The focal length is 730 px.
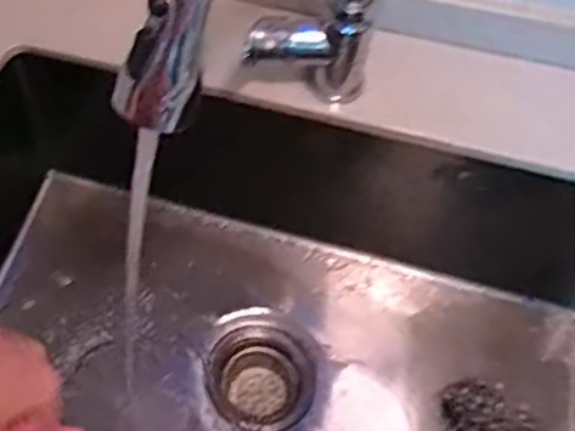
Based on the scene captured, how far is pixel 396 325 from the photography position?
0.806 m

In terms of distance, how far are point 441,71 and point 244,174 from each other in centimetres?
35.4

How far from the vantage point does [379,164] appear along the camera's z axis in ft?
3.227

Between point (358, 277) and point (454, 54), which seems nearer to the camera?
point (454, 54)

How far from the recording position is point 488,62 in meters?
0.718

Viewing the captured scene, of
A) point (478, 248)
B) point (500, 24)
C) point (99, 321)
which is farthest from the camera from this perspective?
point (478, 248)

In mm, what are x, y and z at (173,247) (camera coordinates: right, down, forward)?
(-127, 35, 810)

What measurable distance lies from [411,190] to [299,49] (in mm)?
414

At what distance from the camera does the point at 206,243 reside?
817 mm

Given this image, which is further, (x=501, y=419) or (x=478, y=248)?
(x=478, y=248)

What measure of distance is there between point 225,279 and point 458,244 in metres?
0.339

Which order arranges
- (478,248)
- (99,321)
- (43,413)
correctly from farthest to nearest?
1. (478,248)
2. (99,321)
3. (43,413)

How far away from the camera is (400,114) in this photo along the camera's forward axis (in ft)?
2.469

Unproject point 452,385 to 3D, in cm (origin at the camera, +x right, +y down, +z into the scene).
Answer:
(15.6, 16.3, 77.4)

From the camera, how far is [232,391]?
0.814 metres

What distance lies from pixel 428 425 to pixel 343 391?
8.3 cm

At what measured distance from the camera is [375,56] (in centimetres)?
72.4

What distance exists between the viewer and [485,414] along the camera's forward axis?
2.414ft

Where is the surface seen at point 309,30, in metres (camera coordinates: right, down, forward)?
(0.018, -0.155, 0.615)

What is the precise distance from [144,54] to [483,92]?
43.6 centimetres

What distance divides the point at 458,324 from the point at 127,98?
1.714ft

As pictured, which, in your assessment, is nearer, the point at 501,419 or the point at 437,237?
the point at 501,419

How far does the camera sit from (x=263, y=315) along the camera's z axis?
798 mm
